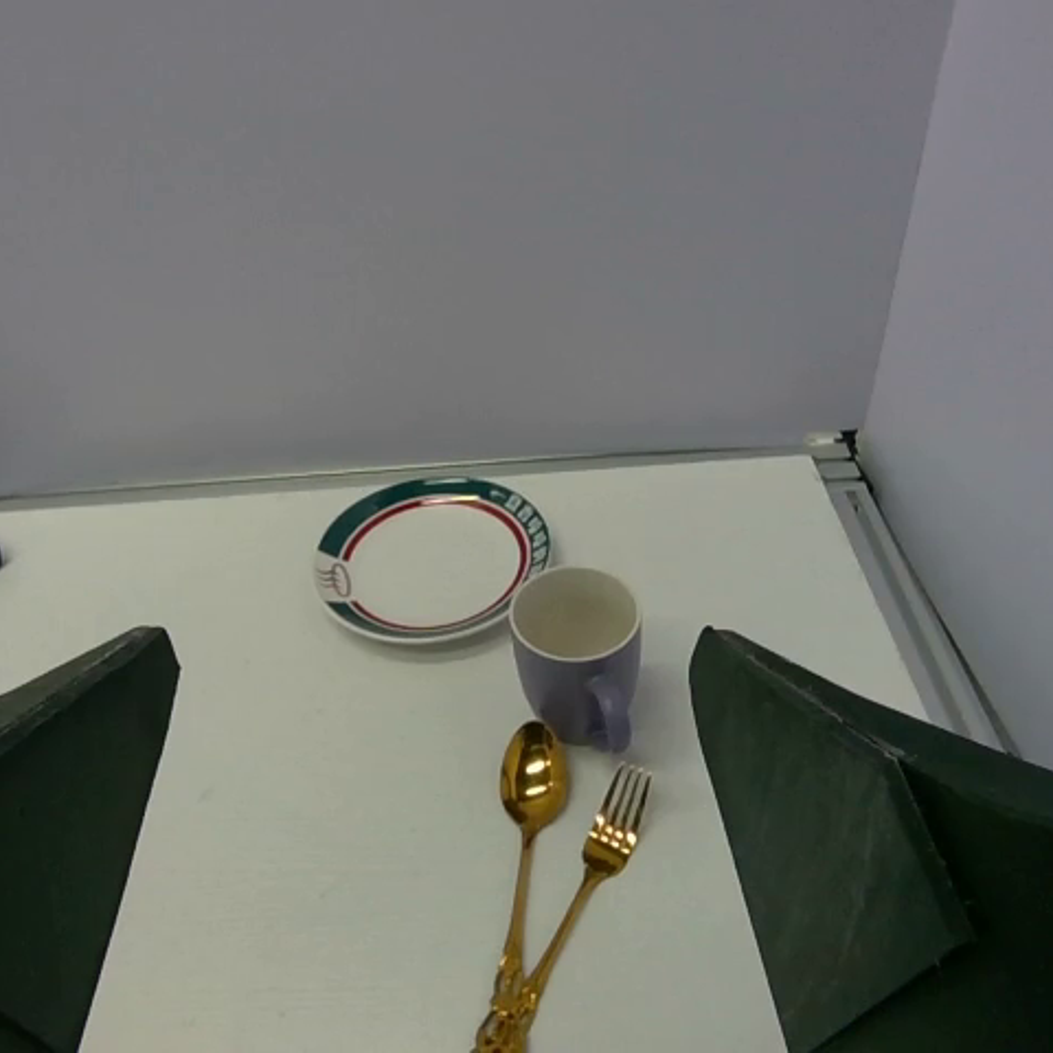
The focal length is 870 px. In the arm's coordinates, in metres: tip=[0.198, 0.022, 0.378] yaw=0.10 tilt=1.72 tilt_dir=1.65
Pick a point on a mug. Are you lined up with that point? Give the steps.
Mug: pixel (573, 619)
Spot straight below the gripper: below the picture
Offset right in the picture ≈ 0.047 m
Offset up in the picture ≈ 0.295 m
Picture right, in the arm's axes = (cos(yaw), sin(yaw)) = (cos(0.10), sin(0.10)) = (0.995, 0.100)
Picture up, in the arm's axes = (-sin(yaw), cos(yaw)) = (-0.100, 0.995)
Move = offset right × picture right + offset up × picture up = 0.047 × (0.995, 0.100) + 0.295 × (-0.100, 0.995) = (0.017, 0.298) m
Goal = tip + move = (0.198, 0.022) + (0.017, 0.298) = (0.215, 0.320) m
Length of the move = √(0.017² + 0.298²) = 0.298 m
Lined up (within 0.02 m)? 0.298 ≥ 0.02, so no
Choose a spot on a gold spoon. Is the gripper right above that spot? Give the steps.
Gold spoon: pixel (534, 784)
Spot straight below the gripper: below the picture
Offset right in the picture ≈ 0.011 m
Offset up in the picture ≈ 0.205 m
Picture right, in the arm's axes = (cos(yaw), sin(yaw)) = (cos(0.10), sin(0.10)) = (0.995, 0.100)
Picture up, in the arm's axes = (-sin(yaw), cos(yaw)) = (-0.100, 0.995)
Move = offset right × picture right + offset up × picture up = 0.011 × (0.995, 0.100) + 0.205 × (-0.100, 0.995) = (-0.010, 0.205) m
Goal = tip + move = (0.198, 0.022) + (-0.010, 0.205) = (0.188, 0.227) m
Length of the move = √((-0.010)² + 0.205²) = 0.205 m
Lined up (within 0.02 m)? 0.205 ≥ 0.02, so no
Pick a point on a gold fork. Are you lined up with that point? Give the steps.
Gold fork: pixel (613, 839)
Spot straight below the gripper: below the picture
Offset right in the picture ≈ 0.053 m
Offset up in the picture ≈ 0.172 m
Picture right, in the arm's axes = (cos(yaw), sin(yaw)) = (cos(0.10), sin(0.10)) = (0.995, 0.100)
Picture up, in the arm's axes = (-sin(yaw), cos(yaw)) = (-0.100, 0.995)
Move = offset right × picture right + offset up × picture up = 0.053 × (0.995, 0.100) + 0.172 × (-0.100, 0.995) = (0.036, 0.176) m
Goal = tip + move = (0.198, 0.022) + (0.036, 0.176) = (0.234, 0.198) m
Length of the move = √(0.036² + 0.176²) = 0.180 m
Lined up (within 0.02 m)? 0.180 ≥ 0.02, so no
